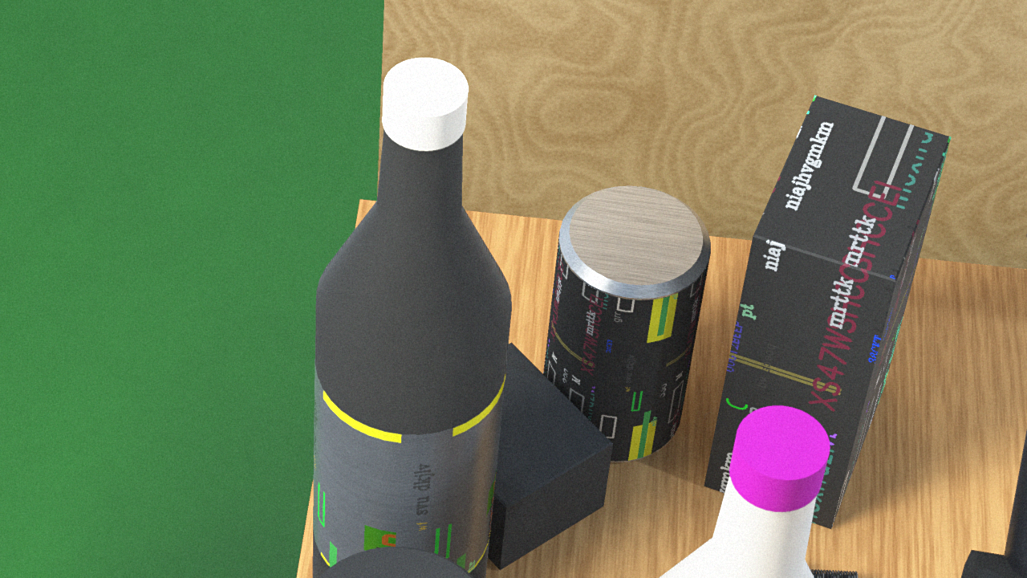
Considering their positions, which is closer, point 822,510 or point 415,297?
point 415,297

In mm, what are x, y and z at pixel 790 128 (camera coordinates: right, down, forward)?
(162, -93, 1537)

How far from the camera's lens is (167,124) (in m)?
2.305

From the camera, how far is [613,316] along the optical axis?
1131 mm

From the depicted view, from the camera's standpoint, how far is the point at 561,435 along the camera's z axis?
3.799ft

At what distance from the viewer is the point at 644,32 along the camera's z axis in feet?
4.889

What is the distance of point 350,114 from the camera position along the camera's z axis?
232.7 centimetres

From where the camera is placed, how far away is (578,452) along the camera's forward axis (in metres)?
1.152

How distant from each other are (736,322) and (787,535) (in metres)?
0.273

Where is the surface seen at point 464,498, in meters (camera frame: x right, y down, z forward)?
(-0.020, 0.085, 1.068)

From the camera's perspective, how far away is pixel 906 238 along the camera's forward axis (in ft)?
3.547

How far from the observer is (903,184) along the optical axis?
110.2 centimetres

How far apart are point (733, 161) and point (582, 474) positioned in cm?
44.4

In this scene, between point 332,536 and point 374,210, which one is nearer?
point 374,210

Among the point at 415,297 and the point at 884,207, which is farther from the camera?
the point at 884,207

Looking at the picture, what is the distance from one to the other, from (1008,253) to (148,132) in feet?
3.078

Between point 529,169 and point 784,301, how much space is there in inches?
19.68
